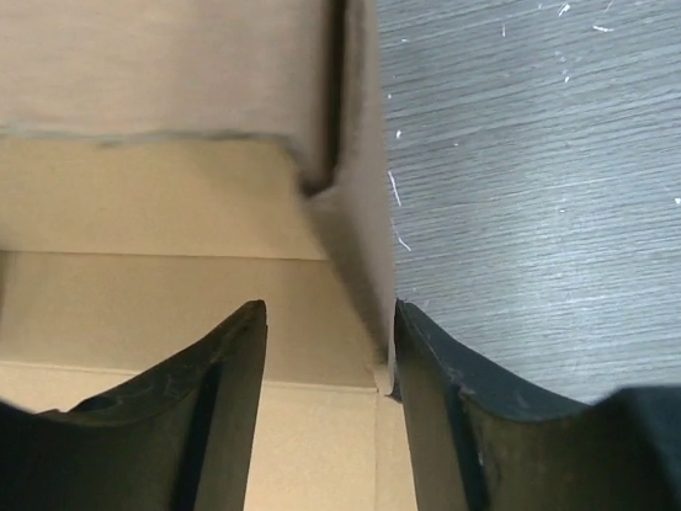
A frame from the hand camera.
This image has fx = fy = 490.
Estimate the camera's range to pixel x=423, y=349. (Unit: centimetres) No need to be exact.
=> 10 cm
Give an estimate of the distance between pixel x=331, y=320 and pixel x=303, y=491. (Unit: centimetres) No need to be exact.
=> 9 cm
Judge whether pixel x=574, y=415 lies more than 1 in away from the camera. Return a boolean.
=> true
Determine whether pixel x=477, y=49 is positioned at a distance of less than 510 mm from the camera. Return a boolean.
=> true
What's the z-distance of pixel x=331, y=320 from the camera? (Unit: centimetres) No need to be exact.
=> 23 cm
